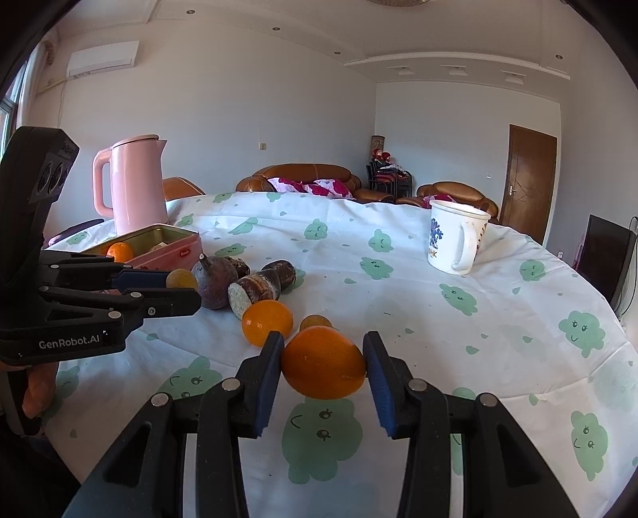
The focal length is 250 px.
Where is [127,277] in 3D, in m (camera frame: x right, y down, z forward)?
(-0.137, 0.002, 0.133)

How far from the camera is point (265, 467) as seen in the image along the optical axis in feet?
0.315

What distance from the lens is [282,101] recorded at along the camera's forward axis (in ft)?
8.762

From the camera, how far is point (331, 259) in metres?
0.343

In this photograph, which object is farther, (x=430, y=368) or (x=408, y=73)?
(x=408, y=73)

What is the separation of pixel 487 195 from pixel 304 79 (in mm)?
3379

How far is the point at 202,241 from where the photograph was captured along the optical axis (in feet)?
1.329

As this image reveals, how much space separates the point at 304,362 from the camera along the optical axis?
102 mm

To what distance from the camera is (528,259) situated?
286 millimetres

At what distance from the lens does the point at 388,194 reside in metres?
3.512

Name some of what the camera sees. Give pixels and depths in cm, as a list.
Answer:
- counter [398,303]: 24.8 cm

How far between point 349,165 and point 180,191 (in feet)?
10.928

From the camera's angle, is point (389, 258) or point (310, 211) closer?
point (389, 258)

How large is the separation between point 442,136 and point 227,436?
4.619 meters

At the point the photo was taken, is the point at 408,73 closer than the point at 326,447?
No

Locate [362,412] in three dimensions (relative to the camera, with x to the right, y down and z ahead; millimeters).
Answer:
(25, 85, 132)

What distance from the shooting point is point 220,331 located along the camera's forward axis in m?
0.194

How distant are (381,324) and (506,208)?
4.237 meters
